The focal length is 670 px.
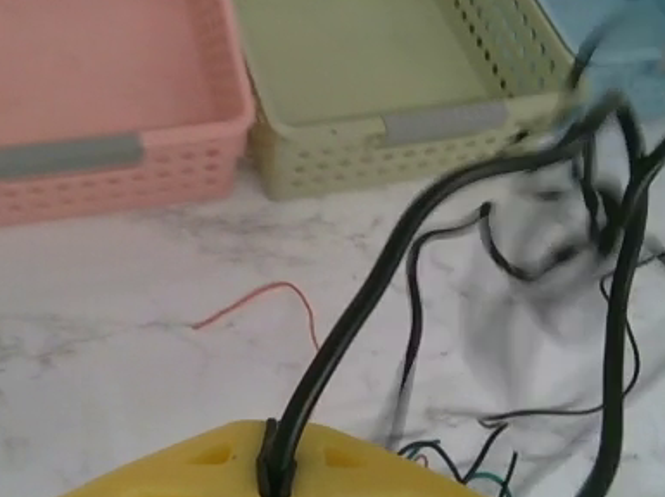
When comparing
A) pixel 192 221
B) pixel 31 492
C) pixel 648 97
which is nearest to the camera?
pixel 31 492

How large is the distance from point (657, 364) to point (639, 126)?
19.6 cm

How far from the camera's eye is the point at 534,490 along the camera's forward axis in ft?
1.246

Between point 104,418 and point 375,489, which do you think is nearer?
point 375,489

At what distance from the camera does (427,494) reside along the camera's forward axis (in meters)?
0.073

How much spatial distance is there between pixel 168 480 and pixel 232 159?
0.340 meters

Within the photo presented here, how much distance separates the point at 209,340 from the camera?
1.276 ft

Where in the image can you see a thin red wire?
(275,285)

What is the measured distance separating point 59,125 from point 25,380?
7.08 inches

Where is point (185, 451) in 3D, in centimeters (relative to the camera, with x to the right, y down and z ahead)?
(-1.8, 2.5, 8.0)

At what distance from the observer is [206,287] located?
406 millimetres

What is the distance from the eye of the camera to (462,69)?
21.25 inches

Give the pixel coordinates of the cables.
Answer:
(387, 263)

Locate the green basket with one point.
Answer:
[361,12]

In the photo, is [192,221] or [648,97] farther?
[648,97]

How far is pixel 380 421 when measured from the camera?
38.3 centimetres

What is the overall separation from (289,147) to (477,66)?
219 millimetres

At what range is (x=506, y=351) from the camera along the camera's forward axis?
42.2 cm

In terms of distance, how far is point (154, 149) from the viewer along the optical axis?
356 mm

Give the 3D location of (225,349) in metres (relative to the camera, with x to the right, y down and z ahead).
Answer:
(-0.063, 0.059, 0.388)
